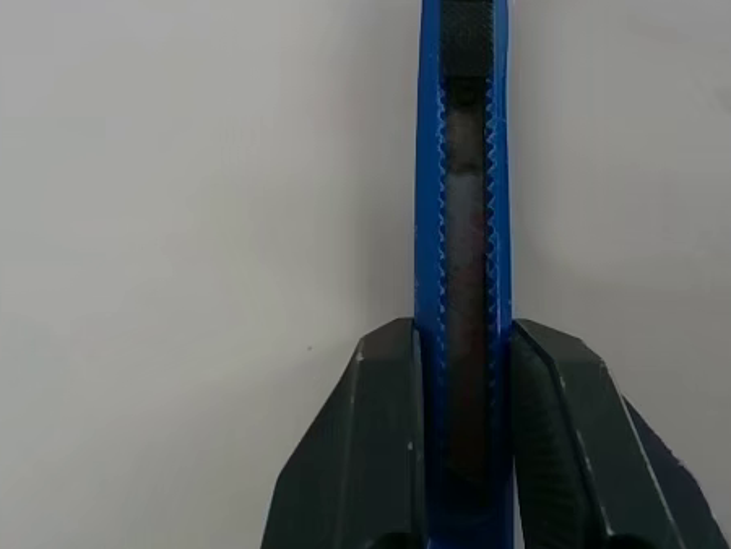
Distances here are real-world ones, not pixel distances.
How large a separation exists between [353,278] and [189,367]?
0.029 metres

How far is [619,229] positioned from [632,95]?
26 millimetres

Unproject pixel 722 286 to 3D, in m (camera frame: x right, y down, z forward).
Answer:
(0.057, 0.002, 0.098)

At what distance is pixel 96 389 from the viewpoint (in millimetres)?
103

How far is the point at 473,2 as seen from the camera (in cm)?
9.9

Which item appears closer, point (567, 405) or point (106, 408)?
point (567, 405)

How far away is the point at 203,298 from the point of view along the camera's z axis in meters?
0.105

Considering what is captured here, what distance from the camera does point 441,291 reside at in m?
0.091

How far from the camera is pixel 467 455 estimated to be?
8.6 cm

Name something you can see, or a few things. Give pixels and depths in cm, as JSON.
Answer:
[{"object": "cutter", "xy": [463, 153], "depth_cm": 9.7}]

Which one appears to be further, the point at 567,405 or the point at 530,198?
the point at 530,198

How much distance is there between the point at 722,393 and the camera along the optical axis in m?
0.092

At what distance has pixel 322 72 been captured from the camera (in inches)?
4.55

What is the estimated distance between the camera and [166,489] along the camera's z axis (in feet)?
0.316

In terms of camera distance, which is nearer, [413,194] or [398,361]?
[398,361]

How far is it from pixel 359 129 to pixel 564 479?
7.1 centimetres

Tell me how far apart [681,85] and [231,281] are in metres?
0.084

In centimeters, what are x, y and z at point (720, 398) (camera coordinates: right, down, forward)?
(5.4, 1.9, 9.2)
